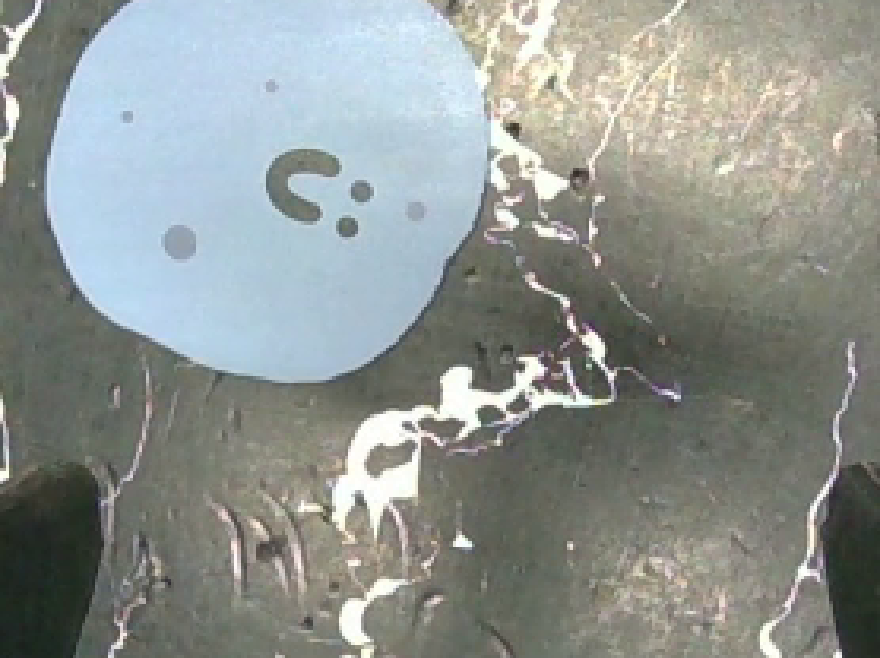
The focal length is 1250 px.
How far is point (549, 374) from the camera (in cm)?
25.1
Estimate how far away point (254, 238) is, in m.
0.248
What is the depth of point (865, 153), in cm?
24.4
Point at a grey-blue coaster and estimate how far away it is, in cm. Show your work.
Pixel: (267, 159)
Endpoints: (58, 125), (480, 209)
Span in pixels = sqrt((480 - 58)**2 + (209 - 125)**2) = 430 px
Physical span ~ 8.5 cm
Depth = focal length * physical span / span in pixels = 1250 * 8.5 / 430 = 24.7 cm
